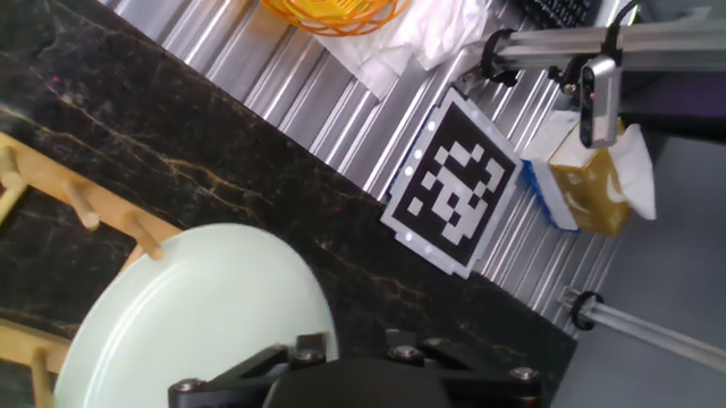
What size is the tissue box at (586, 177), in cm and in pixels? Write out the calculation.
Physical span ~ 14.9 cm
Endpoints: (568, 135), (612, 235)
Span in pixels = sqrt((612 - 568)**2 + (235 - 135)**2) = 109 px
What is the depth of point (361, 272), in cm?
55.6
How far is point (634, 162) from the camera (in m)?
0.627
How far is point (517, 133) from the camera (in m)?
0.670
